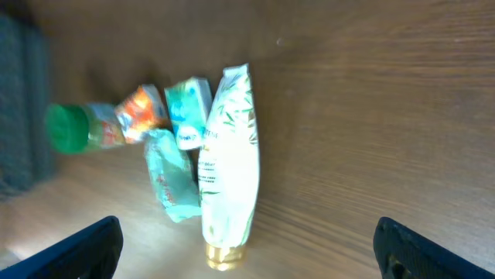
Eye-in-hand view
Operator: Is the green packet at [167, 160] on the left or right of the gripper as seen in the photo?
Robot: Left
Operator: How far must you still advance to be level with the green packet at [167, 160] in millimetres?
Robot: 190 millimetres
